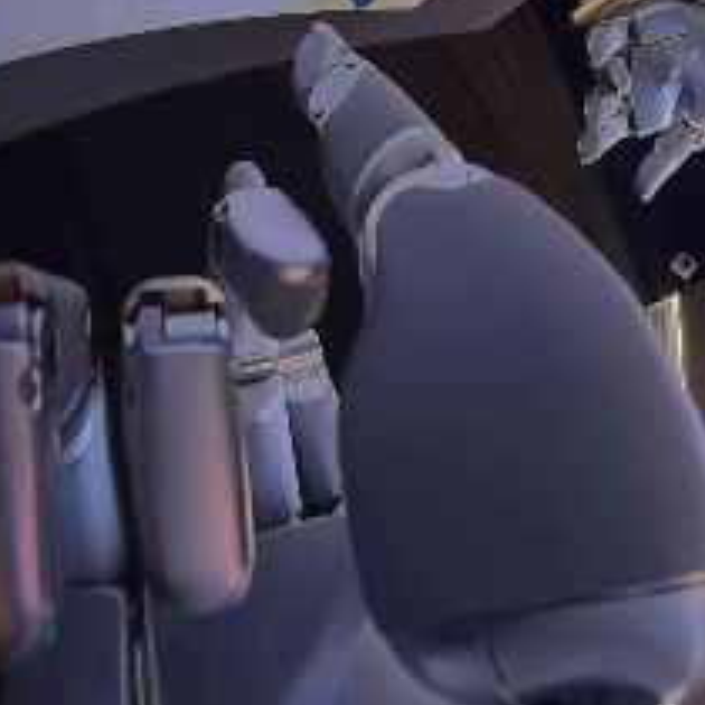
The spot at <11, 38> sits 13.4 centimeters from the camera.
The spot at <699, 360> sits 205.9 centimeters from the camera.
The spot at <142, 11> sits 17.5 centimeters from the camera.
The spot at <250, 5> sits 22.9 centimeters from the camera.
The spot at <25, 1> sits 12.1 centimeters from the camera.
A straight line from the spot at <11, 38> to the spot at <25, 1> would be 2.0 centimeters long.
